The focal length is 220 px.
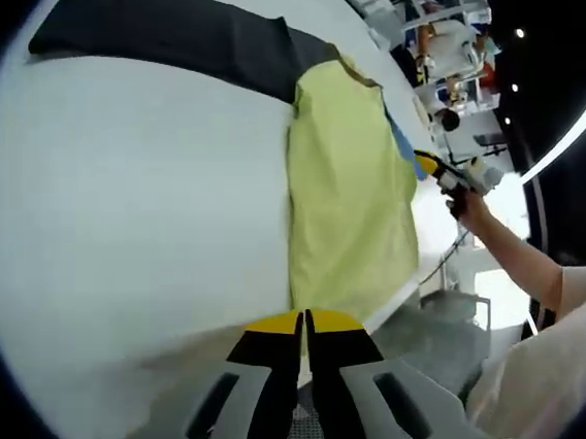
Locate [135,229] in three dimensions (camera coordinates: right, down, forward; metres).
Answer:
(-0.084, 0.006, 0.094)

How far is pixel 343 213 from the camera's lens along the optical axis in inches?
8.63

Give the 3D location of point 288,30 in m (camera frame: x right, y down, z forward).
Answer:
(-0.013, -0.255, 0.214)

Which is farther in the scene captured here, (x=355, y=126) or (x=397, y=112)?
(x=397, y=112)

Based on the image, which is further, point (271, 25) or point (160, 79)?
point (271, 25)

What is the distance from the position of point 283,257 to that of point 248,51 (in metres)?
0.194

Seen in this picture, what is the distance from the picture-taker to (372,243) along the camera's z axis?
10.20 inches

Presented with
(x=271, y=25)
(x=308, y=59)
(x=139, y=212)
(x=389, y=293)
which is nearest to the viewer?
(x=139, y=212)

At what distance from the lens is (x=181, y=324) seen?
0.336ft

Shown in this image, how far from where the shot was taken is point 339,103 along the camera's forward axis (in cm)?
26.4

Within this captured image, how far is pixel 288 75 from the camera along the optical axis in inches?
7.80

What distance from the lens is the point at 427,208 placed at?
57.1cm

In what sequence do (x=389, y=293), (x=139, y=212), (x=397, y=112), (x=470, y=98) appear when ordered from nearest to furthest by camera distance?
(x=139, y=212) → (x=389, y=293) → (x=397, y=112) → (x=470, y=98)

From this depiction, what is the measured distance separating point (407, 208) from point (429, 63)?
134.3 cm

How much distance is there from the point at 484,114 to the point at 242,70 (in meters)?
6.181

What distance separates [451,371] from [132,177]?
0.382 m

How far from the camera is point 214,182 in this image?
0.132 m

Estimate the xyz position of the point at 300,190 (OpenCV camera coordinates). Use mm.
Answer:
(6, -24, 179)

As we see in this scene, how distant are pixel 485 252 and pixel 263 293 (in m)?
6.133

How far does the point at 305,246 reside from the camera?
17.4cm

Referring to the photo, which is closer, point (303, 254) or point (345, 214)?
point (303, 254)

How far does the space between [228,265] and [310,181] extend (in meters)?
0.101

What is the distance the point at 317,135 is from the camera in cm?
21.0
